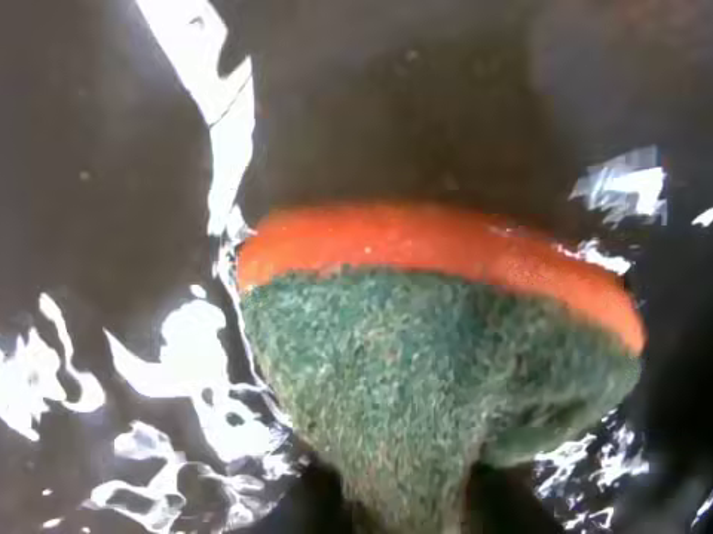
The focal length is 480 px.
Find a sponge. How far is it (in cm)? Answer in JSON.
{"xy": [443, 361], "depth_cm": 7.0}
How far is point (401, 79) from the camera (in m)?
0.07
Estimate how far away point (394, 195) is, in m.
0.08
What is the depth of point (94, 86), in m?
0.07
